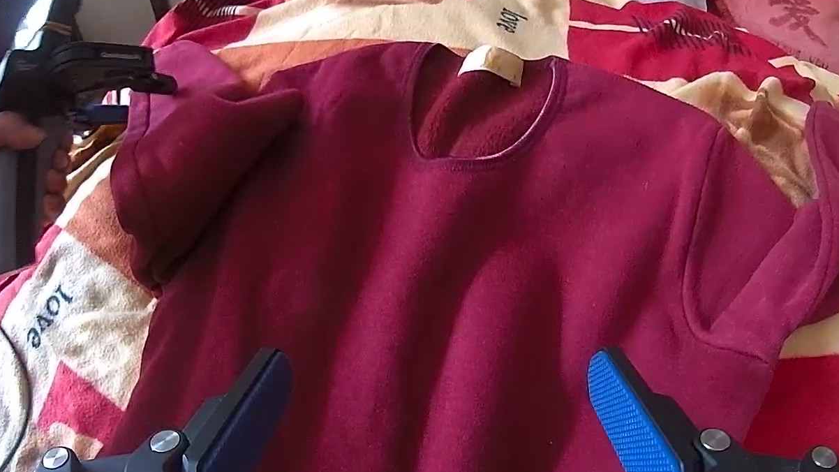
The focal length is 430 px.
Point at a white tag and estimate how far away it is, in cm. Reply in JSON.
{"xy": [488, 58], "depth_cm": 24.7}
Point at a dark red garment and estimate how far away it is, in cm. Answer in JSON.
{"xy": [438, 241], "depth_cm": 20.6}
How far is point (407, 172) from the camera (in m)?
0.23
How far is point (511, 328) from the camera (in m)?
0.19
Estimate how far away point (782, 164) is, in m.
0.22
